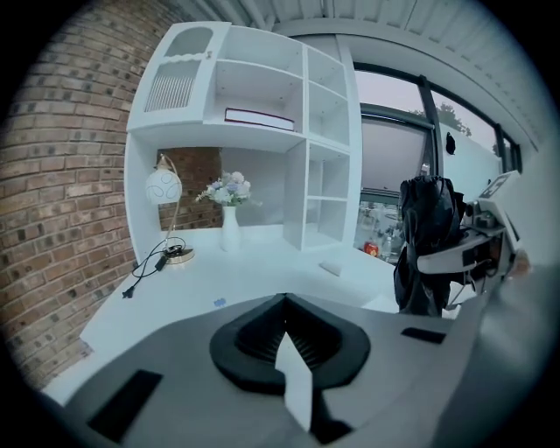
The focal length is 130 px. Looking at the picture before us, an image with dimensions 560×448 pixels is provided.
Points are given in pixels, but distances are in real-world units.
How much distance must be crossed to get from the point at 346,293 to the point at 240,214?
102.5 cm

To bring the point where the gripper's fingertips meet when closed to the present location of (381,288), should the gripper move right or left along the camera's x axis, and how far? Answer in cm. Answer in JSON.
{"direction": "right", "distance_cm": 29.6}

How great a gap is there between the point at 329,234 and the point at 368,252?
713 mm

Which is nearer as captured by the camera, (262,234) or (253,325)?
(253,325)

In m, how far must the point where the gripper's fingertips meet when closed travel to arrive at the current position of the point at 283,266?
0.372

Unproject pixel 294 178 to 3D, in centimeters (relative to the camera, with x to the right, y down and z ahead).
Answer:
(5.6, -23.5, 61.5)

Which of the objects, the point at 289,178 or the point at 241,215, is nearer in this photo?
the point at 289,178

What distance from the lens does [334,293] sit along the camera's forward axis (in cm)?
32.8

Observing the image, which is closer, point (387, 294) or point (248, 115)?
point (387, 294)

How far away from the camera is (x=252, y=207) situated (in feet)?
3.634

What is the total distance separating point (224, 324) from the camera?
6.2 cm

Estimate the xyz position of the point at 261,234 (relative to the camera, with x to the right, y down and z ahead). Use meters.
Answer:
(-0.124, 0.043, 0.748)

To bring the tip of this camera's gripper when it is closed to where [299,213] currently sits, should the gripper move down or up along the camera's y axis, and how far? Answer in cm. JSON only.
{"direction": "up", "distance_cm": 11.1}

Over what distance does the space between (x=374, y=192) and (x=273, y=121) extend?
1027mm

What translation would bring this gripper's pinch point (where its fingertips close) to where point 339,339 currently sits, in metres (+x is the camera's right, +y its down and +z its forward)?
(0.019, 0.001, -0.061)

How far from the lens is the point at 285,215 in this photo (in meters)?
0.735

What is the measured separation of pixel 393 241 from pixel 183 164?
194.5 cm

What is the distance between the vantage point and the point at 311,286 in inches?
14.19

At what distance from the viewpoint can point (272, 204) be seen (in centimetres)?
108.3

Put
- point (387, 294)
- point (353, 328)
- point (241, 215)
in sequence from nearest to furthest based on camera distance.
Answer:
point (353, 328)
point (387, 294)
point (241, 215)

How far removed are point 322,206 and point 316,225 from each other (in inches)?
5.23

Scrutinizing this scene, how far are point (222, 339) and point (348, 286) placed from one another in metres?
0.402

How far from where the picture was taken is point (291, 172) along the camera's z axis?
63.5cm

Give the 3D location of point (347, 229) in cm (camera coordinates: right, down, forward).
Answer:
(44.6, 2.1, 85.4)

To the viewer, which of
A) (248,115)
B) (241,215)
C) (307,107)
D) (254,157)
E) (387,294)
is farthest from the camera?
(241,215)

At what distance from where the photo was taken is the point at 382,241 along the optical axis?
1159 mm

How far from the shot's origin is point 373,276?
0.392 m
